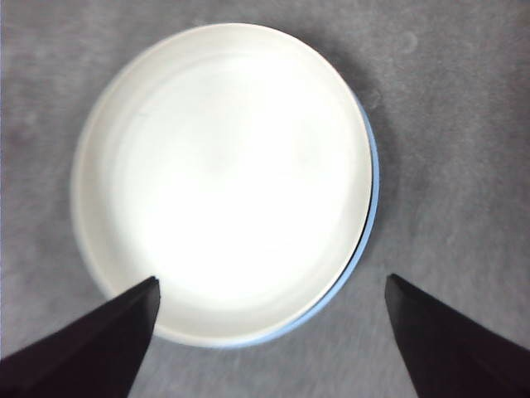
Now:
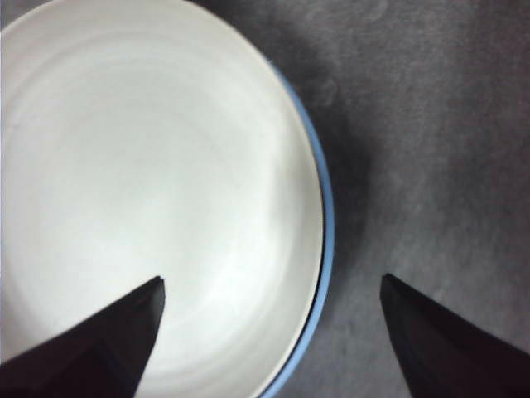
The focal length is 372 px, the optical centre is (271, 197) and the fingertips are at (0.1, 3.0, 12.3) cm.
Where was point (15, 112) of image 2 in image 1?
[145, 105]
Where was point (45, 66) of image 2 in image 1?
[173, 74]
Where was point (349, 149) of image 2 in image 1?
[387, 138]
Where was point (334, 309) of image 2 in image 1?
[373, 252]
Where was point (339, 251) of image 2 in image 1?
[378, 210]
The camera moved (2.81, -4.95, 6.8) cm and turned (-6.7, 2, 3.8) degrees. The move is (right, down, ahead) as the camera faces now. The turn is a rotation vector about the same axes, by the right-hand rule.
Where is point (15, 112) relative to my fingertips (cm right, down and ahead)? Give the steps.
Match in image 1: (145, 105)
Lens distortion: small
With the camera's turn undone = (145, 105) rotated by (6.7, -2, -3.8) degrees = (118, 65)
Shift in x = 118 - 15 = 103 px
Pixels from centre = 118 - 271 = -153 px
Depth = (focal length · move right - pixels from centre · move ahead) / shift = (372 · 2.81 - (-153) · 6.8) / 103 = (1045.32 - (-1040.4)) / 103 = 2085.72 / 103 = 20.2 cm
Right of the camera = (x - centre x) · depth / focal length = (15 - 271) · 20.2 / 372 = -13.9 cm
Down from the camera = (y - centre y) · depth / focal length = (112 - 197) · 20.2 / 372 = -4.6 cm
From the fingertips = (right, down, depth) - fingertips = (-13.9, -4.6, 20.2) - (0.1, 3.0, 12.3) = (-14.0, -7.6, 7.9) cm
If I closed now, would that point be between the fingertips? no
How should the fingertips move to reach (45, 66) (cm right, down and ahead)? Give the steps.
Match in image 1: (173, 74)
Lens distortion: small
With the camera's turn undone = (173, 74) rotated by (6.7, -2, -3.8) degrees = (144, 30)
Shift in x = 144 - 45 = 99 px
Pixels from centre = 144 - 271 = -127 px
Depth = (focal length · move right - pixels from centre · move ahead) / shift = (372 · 2.81 - (-127) · 6.8) / 99 = (1045.32 - (-863.6)) / 99 = 1908.92 / 99 = 19.3 cm
Right of the camera = (x - centre x) · depth / focal length = (45 - 271) · 19.3 / 372 = -11.7 cm
Down from the camera = (y - centre y) · depth / focal length = (66 - 197) · 19.3 / 372 = -6.8 cm
From the fingertips = (right, down, depth) - fingertips = (-11.7, -6.8, 19.3) - (0.1, 3.0, 12.3) = (-11.8, -9.8, 7.0) cm
If I closed now, would that point be between the fingertips? no
